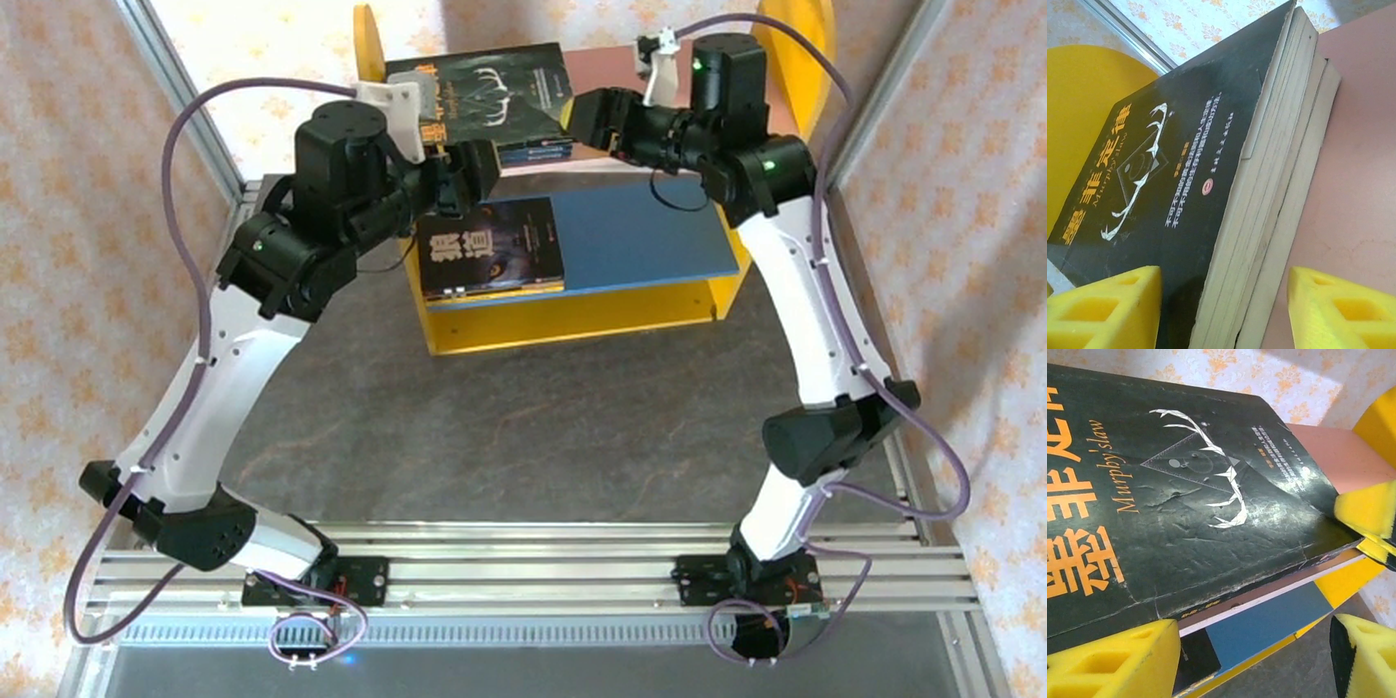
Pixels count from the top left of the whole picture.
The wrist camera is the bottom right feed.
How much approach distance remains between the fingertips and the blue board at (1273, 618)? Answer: ~29.4 cm.
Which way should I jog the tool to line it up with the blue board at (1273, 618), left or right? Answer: Right.
